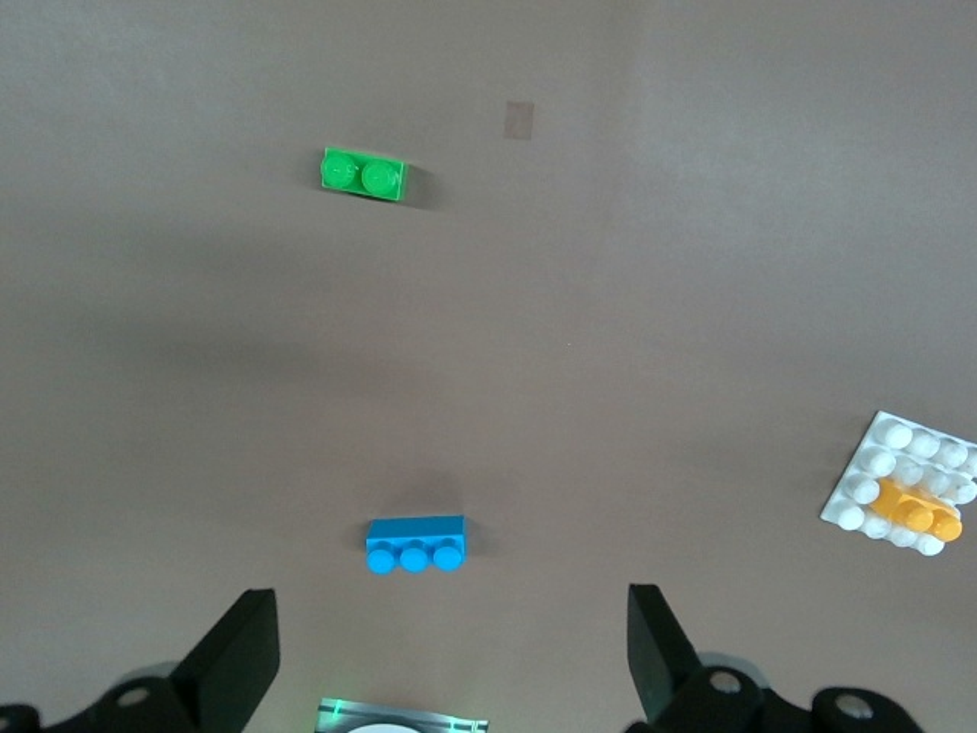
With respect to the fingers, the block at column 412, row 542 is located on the left.
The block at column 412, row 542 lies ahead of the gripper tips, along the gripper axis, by 39.9 cm.
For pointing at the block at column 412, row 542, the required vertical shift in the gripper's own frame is down.
